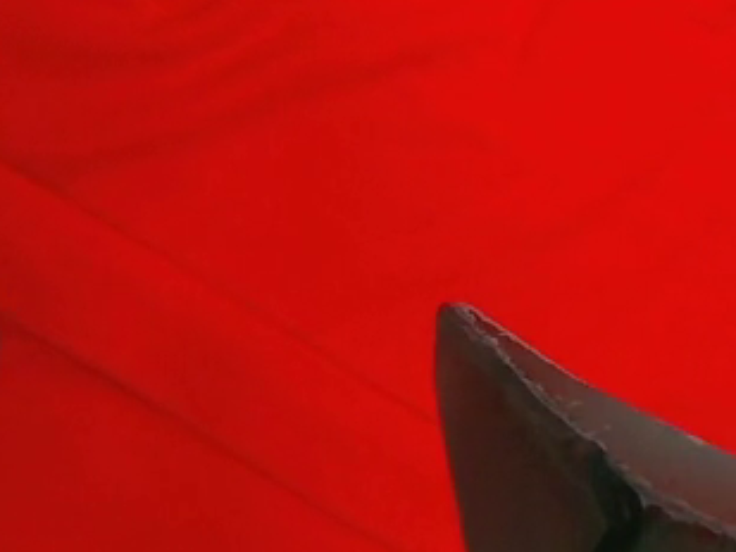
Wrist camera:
If you measured straight from the red cloth at (389, 113) to the point at (429, 105) with a ruler, what would you get in mm? Answer: Approximately 17mm.
Say the depth of the red cloth at (389, 113). Use mm. Answer: Approximately 318mm.
How far does the point at (370, 229) sit from the point at (477, 379) in mm? Answer: Approximately 196mm.
Give an estimate of the distance between the point at (215, 51) and the point at (410, 277). Use mm. Answer: Approximately 105mm.
Camera-to-point at (410, 277) range in mm? Answer: Approximately 330mm.
How far away from the viewer does the point at (215, 51) sit in mm? Answer: Approximately 283mm.
How far off is the point at (217, 243) from the point at (287, 424) in mm? Answer: Approximately 64mm.
